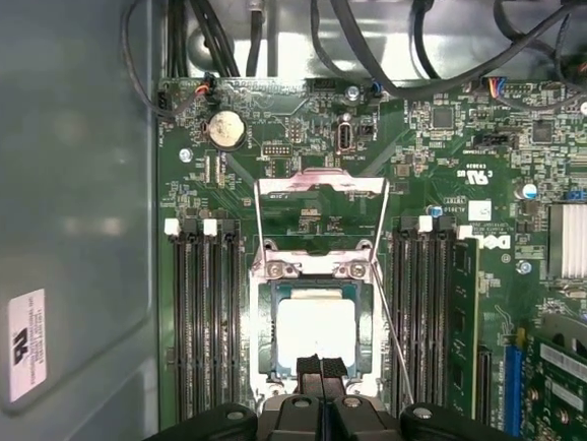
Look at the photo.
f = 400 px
The estimated depth of point (115, 221) from the camera is 184 millimetres.
The camera's distance to the green board seen at (279, 124) comes out to 230 millimetres.
The depth of the cpu seen at (318, 329) is 225 millimetres.
In this image, the depth of the hinged load plate seen at (319, 184) is roughly 230 millimetres.
The camera is separated from point (415, 238) by 226 millimetres.
Point (506, 361) lies at roughly 233 millimetres from the camera.
